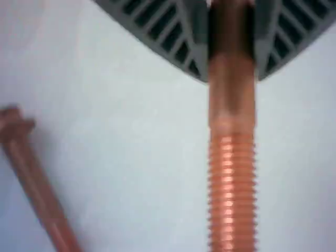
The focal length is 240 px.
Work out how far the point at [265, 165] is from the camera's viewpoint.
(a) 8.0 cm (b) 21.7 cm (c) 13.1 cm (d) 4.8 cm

(b)

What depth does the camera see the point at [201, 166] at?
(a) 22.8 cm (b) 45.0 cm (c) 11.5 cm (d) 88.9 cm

(a)

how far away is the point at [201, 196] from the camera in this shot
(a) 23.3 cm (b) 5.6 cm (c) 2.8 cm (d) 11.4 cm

(a)

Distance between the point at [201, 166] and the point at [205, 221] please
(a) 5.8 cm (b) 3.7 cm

(a)

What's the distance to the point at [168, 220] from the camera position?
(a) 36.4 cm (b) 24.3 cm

(b)

